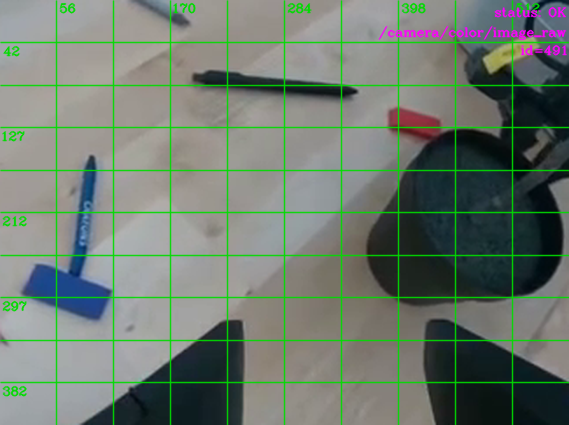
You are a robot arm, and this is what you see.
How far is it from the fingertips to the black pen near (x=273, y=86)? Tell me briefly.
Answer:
Something like 39.3 centimeters.
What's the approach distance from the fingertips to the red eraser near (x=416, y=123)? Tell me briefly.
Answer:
Looks like 42.4 centimeters.
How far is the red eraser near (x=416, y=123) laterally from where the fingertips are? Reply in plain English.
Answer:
10.5 centimeters to the right to line up with the red eraser near (x=416, y=123).
